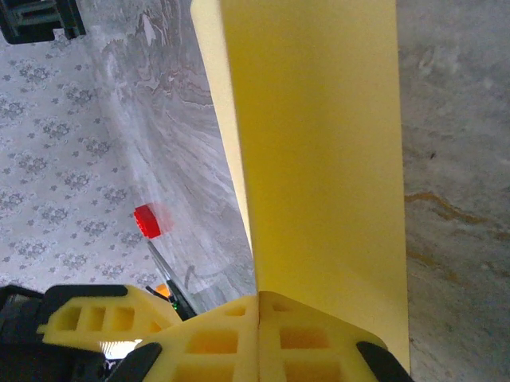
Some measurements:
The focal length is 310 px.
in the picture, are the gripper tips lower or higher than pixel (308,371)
higher
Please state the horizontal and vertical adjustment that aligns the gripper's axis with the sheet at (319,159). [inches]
right 0.7in, then up 1.6in
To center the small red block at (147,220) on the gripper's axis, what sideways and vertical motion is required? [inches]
left 6.5in, then down 6.7in
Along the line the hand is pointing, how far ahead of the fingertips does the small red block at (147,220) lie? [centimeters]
~34.1cm
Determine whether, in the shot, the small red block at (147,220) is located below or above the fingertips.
above
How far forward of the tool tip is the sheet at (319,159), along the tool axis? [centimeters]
~1.6cm
